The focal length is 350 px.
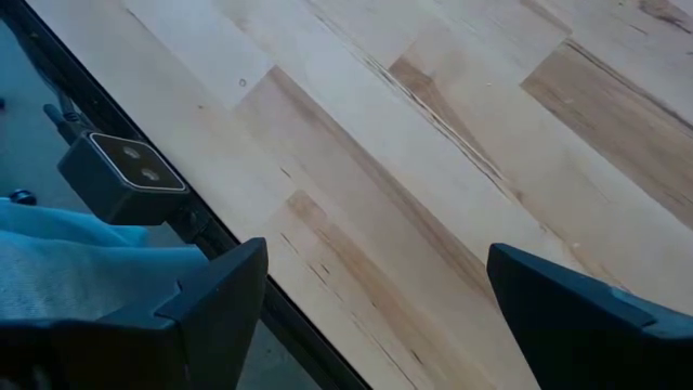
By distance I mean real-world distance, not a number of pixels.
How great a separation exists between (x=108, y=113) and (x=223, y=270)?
0.226m

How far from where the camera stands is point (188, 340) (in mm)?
64

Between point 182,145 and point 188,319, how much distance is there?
19.6 cm

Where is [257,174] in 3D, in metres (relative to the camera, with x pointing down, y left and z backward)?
(-0.012, 0.060, -0.223)

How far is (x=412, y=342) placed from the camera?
0.200 meters

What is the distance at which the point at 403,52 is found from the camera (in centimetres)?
21.5

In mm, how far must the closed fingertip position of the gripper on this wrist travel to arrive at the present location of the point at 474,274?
109

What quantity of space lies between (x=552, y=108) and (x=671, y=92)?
0.201ft

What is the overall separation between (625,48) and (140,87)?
0.996ft

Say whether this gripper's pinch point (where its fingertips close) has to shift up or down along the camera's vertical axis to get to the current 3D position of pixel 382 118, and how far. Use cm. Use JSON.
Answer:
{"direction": "up", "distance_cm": 6.4}

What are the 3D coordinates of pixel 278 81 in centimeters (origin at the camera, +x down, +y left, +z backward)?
(-7.2, 4.8, -22.6)

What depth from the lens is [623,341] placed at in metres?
0.061

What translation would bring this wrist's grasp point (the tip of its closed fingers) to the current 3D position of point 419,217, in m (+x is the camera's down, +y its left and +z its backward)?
(-0.005, -0.028, -0.096)

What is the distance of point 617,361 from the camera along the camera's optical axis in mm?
62

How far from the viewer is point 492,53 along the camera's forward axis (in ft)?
0.679

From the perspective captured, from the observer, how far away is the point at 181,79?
0.776 ft

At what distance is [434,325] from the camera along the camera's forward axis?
19.9 centimetres

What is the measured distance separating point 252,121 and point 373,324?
145 mm

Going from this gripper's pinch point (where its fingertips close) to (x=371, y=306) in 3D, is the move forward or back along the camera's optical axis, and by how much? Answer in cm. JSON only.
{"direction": "forward", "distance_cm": 9.6}

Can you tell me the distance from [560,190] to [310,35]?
17.7 cm

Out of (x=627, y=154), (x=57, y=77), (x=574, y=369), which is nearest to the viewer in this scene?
(x=574, y=369)

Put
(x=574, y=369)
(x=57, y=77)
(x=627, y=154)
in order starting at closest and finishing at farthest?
(x=574, y=369) → (x=627, y=154) → (x=57, y=77)

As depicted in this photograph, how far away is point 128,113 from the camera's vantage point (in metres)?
0.241

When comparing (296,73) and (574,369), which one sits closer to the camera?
(574,369)

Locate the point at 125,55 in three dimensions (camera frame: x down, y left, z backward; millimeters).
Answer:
(-97, 160, -245)

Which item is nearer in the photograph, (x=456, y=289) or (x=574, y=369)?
(x=574, y=369)

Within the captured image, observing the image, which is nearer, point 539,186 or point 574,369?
point 574,369
